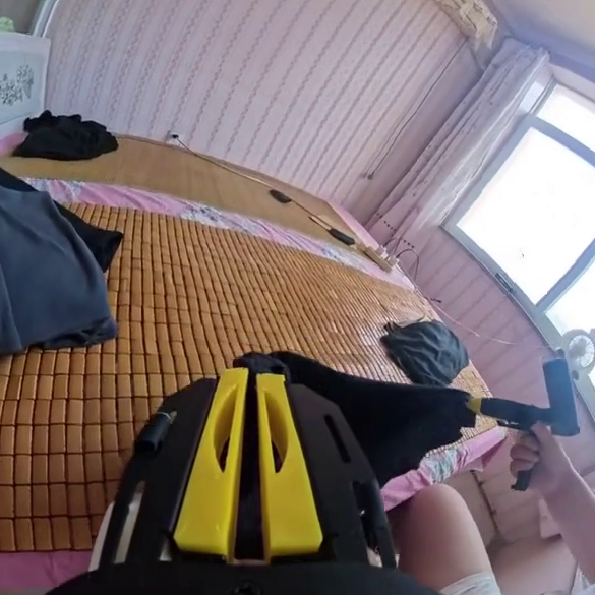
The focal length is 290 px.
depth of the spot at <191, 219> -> approximately 0.864 meters
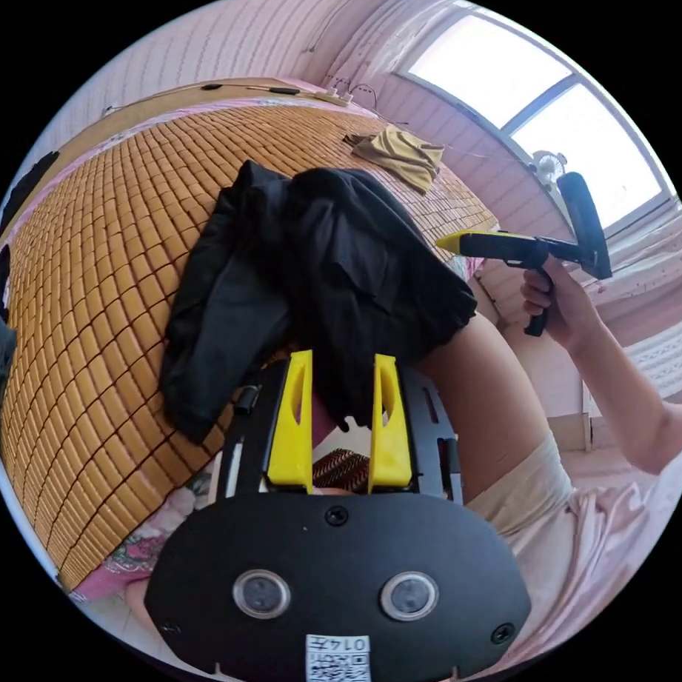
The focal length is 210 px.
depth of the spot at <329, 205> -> approximately 0.164 meters
